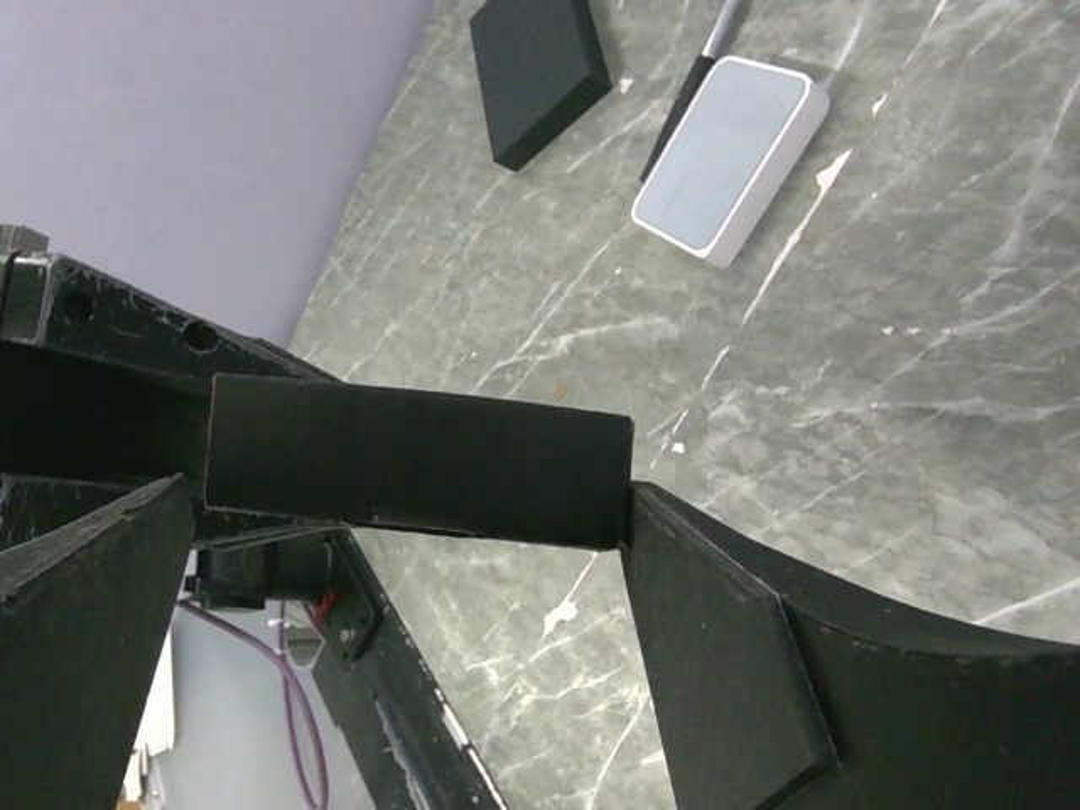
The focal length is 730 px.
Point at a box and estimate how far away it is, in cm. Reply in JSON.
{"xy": [421, 464], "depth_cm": 13.8}
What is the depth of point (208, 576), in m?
0.579
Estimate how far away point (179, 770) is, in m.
0.891
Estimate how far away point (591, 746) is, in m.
0.428
